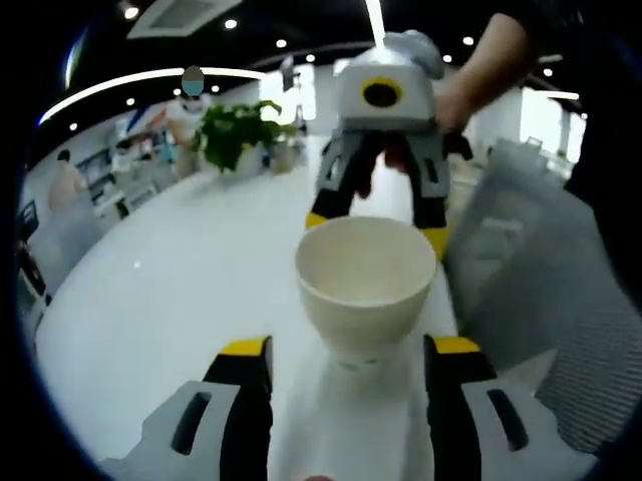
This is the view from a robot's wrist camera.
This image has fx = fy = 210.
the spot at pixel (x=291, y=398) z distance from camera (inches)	5.6
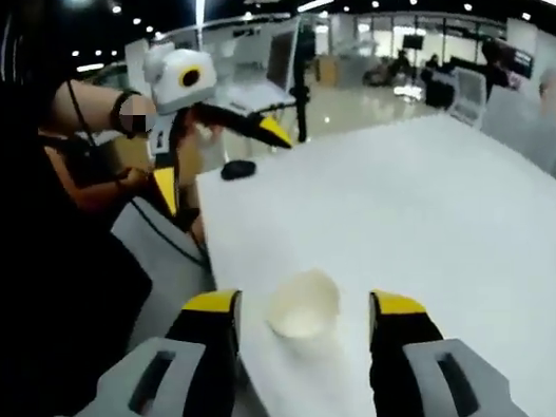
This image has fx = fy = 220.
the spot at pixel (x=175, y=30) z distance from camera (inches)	151.8
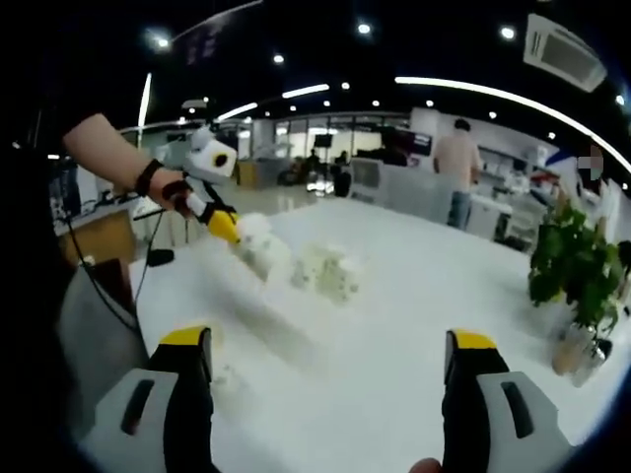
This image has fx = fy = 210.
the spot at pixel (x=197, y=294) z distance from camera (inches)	15.7
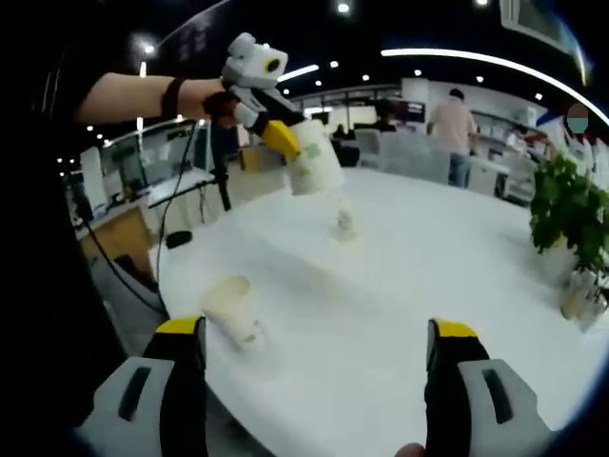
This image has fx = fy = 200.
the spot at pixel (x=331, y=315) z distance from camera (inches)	11.8
